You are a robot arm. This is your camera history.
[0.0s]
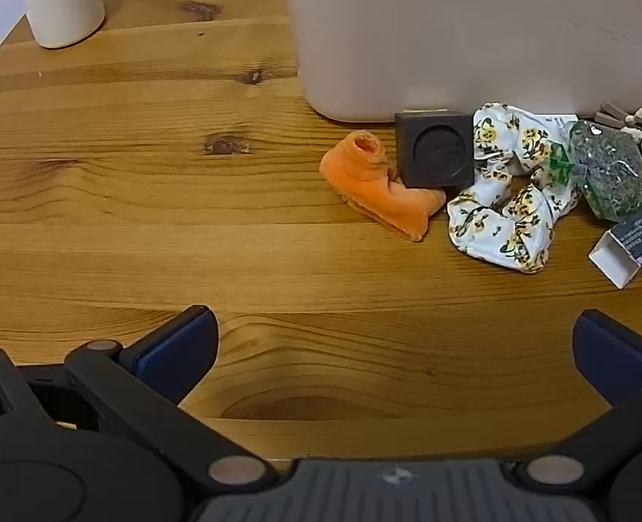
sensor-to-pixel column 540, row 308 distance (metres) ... 0.222
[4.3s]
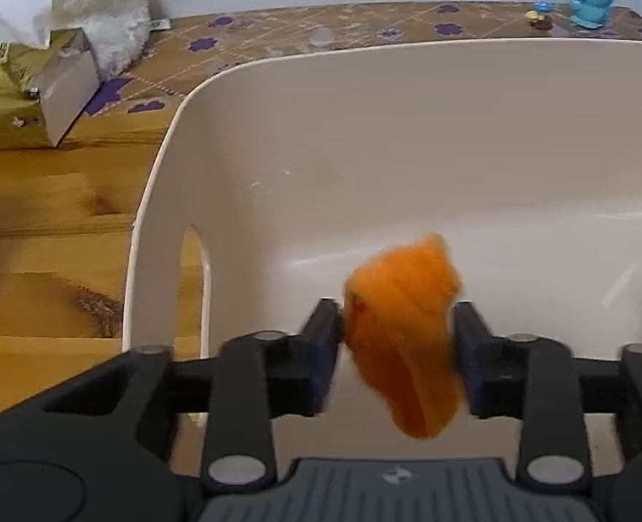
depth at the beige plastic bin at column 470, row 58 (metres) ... 0.229
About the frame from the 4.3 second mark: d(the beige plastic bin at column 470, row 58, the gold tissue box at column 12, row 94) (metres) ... 0.345
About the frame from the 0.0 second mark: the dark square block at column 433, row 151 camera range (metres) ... 0.237
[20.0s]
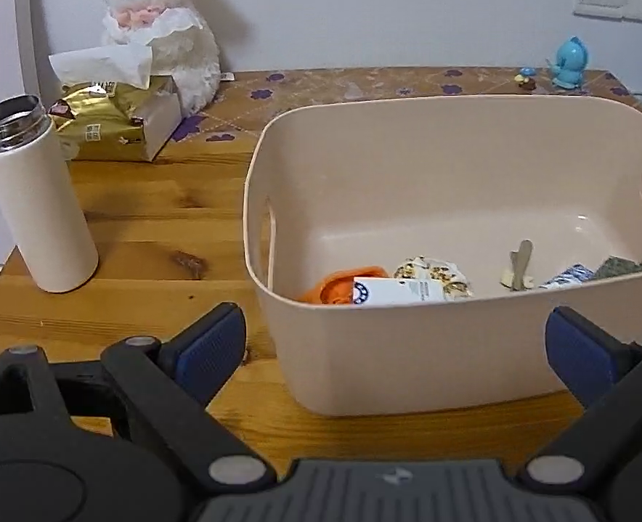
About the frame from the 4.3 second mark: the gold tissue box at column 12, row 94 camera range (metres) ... 0.365
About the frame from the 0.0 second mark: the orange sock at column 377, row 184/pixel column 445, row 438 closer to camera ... pixel column 445, row 438
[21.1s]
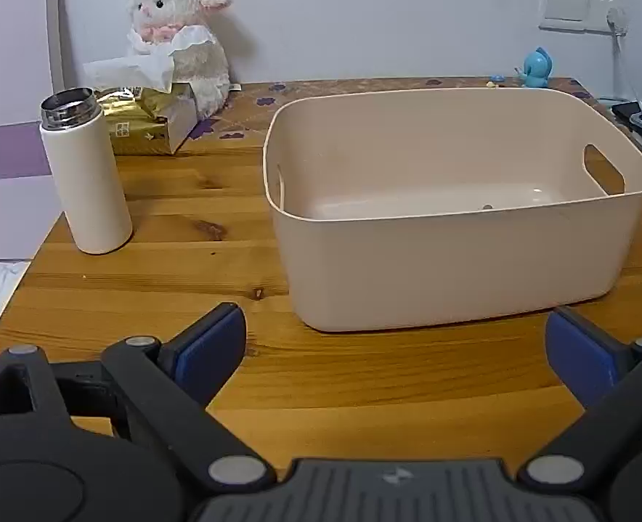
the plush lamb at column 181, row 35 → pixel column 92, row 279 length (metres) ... 0.368
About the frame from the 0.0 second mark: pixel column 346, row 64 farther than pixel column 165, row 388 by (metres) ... 0.132
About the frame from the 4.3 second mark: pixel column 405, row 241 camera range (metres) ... 0.296
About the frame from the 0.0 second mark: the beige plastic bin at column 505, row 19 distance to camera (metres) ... 0.219
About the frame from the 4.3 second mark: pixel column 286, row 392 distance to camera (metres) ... 0.105
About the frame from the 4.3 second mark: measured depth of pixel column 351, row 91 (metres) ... 0.235
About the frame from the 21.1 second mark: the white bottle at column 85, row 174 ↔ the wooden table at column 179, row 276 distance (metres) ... 0.126
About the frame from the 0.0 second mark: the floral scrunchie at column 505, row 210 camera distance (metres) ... 0.238
